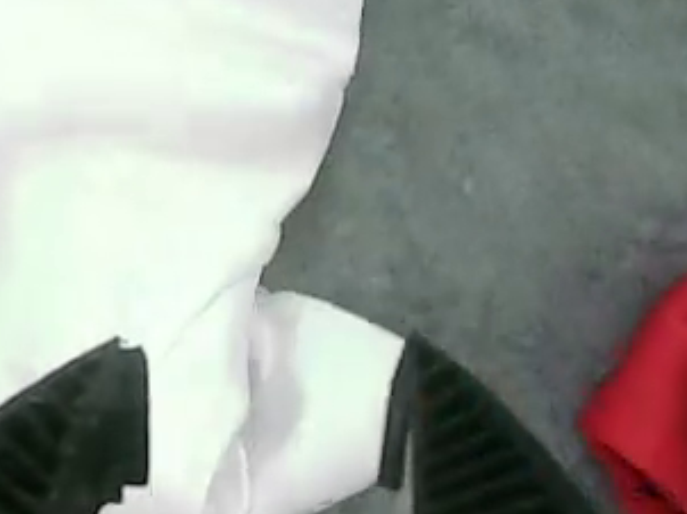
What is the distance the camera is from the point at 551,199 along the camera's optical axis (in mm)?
272

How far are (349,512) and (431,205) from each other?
0.085 m

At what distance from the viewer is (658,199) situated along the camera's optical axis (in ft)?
0.911

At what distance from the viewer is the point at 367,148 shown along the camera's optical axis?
0.259 meters

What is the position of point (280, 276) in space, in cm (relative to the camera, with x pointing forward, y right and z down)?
(26.2, -1.6, 0.5)

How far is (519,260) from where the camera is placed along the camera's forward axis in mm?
274

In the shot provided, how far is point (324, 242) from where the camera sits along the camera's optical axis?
262 millimetres

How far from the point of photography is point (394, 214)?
26.4cm

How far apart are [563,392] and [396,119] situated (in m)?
0.086

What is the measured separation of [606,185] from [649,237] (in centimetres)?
1.9

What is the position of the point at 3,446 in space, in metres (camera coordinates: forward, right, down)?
(0.108, -0.036, 0.020)

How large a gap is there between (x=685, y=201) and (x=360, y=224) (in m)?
0.084

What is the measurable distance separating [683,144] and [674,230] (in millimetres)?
22

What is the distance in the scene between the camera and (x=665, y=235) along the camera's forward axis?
0.919ft

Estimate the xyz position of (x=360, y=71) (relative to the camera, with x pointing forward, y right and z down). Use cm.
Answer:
(25.4, 0.4, -4.5)

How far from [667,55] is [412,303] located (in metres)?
0.088

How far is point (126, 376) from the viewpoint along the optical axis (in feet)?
0.411

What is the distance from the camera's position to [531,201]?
0.888ft
